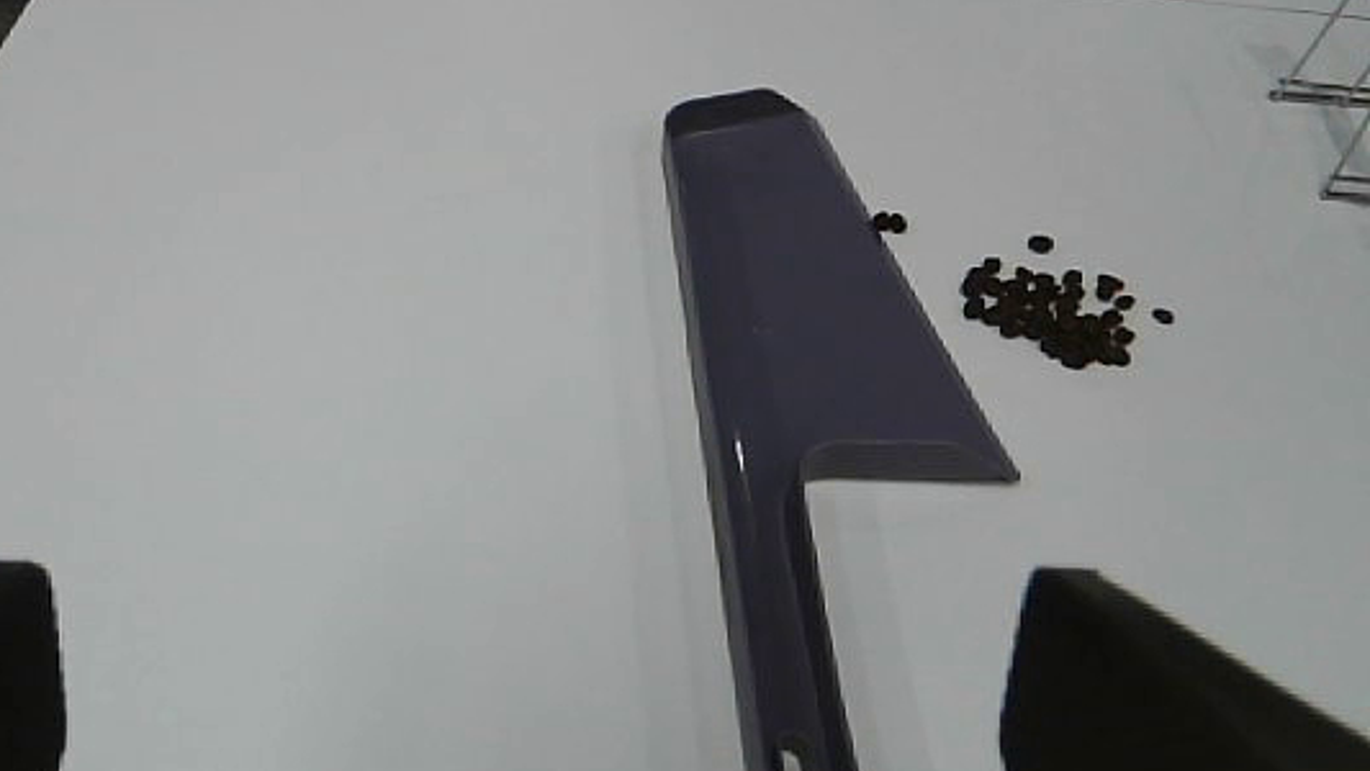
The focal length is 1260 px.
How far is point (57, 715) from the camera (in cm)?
12.0
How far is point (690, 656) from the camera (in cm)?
38.3
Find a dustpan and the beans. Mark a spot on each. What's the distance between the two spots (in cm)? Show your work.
Dustpan: at (792, 379), depth ≈ 45.3 cm
Beans: at (1052, 307), depth ≈ 49.1 cm
Gap in the image plane ≈ 11.0 cm
Depth gap = 49.1 − 45.3 = 3.8 cm
Total distance = √(gap in the image plane² + depth gap²) = √(11.0² + 3.8²) = 11.6 cm
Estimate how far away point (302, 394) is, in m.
0.44
